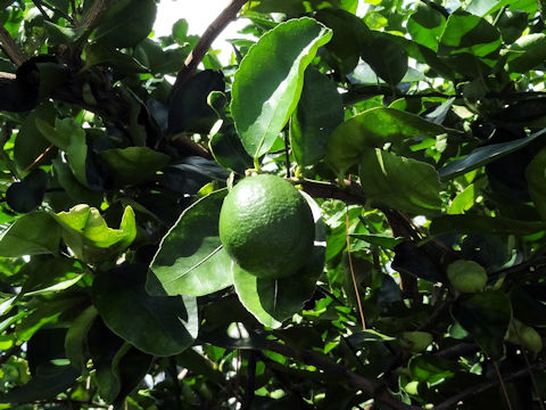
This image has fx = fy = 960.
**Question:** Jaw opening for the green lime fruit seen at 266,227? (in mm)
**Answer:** Roughly 51 mm.

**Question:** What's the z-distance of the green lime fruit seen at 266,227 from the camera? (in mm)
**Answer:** Roughly 463 mm.

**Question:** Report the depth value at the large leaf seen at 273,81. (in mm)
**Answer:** It's 498 mm away.

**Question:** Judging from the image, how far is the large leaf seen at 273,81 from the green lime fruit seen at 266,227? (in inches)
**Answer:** approx 3.3 in

